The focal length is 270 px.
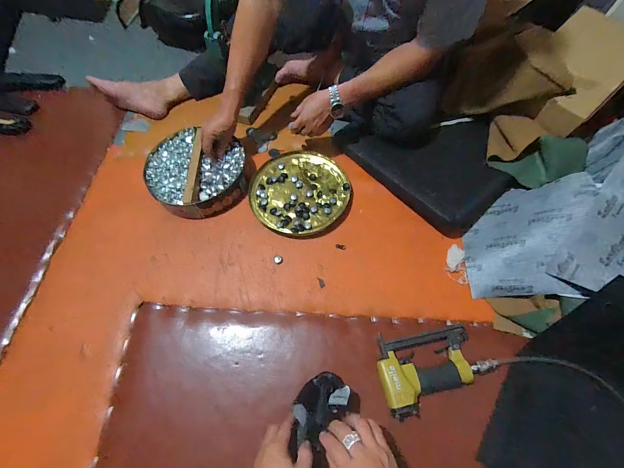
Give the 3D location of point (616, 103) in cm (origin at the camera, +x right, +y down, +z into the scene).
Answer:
(78.7, -33.9, 70.5)

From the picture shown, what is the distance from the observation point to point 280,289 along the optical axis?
24.24 inches

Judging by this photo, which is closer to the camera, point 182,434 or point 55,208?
point 182,434

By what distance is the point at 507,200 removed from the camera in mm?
646

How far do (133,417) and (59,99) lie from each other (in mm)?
1010

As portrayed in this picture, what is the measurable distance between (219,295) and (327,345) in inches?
10.41

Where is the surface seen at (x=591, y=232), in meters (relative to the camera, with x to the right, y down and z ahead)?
(0.541, -0.002, 0.529)

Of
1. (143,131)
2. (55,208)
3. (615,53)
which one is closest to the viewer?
(615,53)

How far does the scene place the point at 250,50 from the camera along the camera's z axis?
628mm

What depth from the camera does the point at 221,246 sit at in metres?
0.665

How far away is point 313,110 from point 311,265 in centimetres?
37.2

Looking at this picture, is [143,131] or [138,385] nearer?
[138,385]

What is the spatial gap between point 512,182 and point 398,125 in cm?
30.4

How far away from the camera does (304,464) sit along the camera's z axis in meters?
0.408

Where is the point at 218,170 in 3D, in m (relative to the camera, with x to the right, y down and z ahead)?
(-0.245, -0.166, 0.711)

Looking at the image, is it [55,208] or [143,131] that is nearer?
[143,131]

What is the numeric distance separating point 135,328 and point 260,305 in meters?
0.273

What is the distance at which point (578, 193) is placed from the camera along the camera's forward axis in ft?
1.831

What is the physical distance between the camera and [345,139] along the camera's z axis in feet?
2.588

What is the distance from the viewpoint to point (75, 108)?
0.946 m

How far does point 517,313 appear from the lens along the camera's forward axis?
1.854 feet

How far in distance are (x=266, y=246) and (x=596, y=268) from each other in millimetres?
660

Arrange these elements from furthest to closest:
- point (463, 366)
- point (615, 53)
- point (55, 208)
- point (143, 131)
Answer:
point (55, 208), point (143, 131), point (615, 53), point (463, 366)
